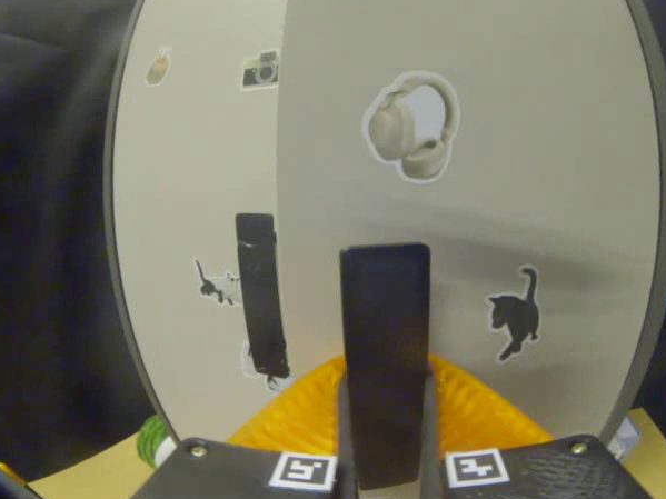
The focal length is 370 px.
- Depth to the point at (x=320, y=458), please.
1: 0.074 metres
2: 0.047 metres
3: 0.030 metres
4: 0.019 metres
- 1
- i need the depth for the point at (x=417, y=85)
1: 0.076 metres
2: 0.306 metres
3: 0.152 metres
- 3
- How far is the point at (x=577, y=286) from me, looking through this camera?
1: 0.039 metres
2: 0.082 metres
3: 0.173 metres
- 3
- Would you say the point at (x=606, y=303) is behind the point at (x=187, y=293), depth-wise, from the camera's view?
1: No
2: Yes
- 1
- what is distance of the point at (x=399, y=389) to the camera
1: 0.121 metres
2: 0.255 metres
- 1
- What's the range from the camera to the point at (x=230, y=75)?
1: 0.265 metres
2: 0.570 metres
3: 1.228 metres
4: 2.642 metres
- 1
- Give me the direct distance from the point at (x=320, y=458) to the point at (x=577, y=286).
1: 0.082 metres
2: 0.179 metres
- 2
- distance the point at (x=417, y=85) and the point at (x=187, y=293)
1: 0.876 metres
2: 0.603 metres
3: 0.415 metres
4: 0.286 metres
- 4
